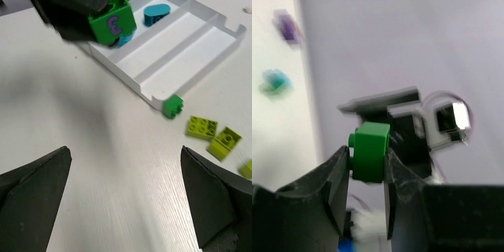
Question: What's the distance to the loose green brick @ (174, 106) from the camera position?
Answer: approx. 358 mm

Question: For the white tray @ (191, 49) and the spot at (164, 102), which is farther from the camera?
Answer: the white tray @ (191, 49)

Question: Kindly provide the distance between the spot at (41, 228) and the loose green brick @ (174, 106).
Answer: approx. 296 mm

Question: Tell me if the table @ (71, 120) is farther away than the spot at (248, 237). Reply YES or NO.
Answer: YES

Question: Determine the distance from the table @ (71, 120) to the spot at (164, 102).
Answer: approx. 184 mm

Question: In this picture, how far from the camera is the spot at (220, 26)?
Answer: approx. 466 mm

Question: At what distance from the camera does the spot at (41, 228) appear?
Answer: approx. 105 mm

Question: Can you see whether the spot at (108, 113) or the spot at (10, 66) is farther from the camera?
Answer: the spot at (10, 66)

